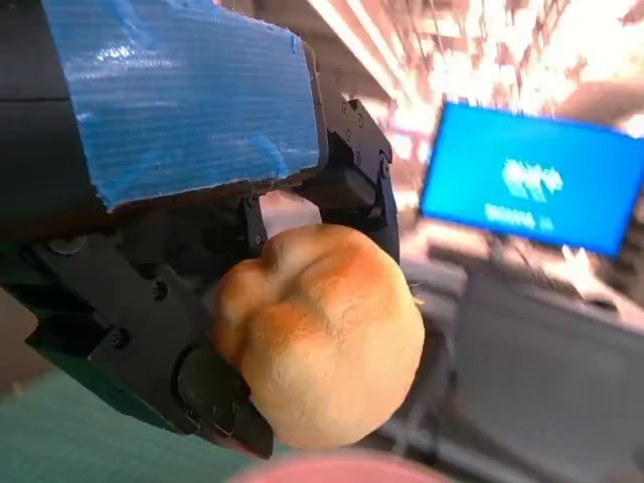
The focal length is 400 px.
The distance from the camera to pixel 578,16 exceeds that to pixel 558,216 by 225.6 centimeters.
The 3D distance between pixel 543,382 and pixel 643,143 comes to 67.1 centimeters.
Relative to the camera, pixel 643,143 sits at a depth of 99.4 centimeters.
